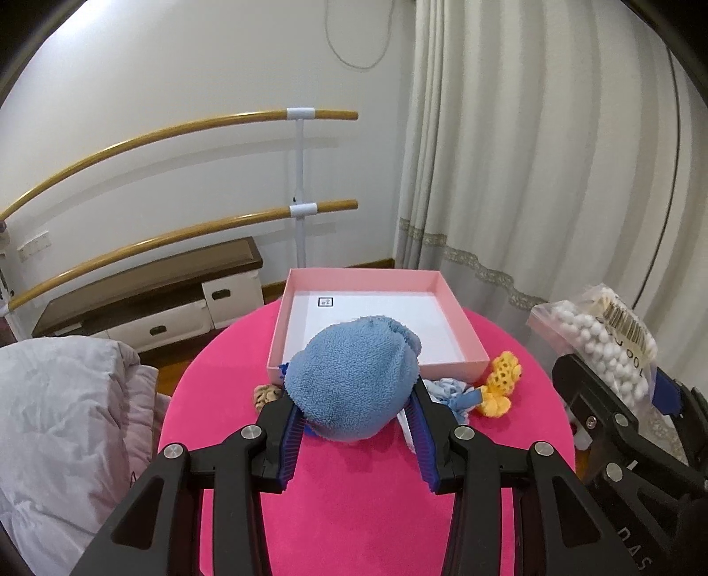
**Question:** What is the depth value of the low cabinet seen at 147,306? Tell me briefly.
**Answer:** It's about 112.8 centimetres away.

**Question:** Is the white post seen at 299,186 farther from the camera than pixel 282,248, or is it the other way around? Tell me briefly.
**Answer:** It's pixel 282,248.

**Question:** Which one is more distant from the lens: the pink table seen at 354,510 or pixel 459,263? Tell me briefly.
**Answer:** Looks like pixel 459,263.

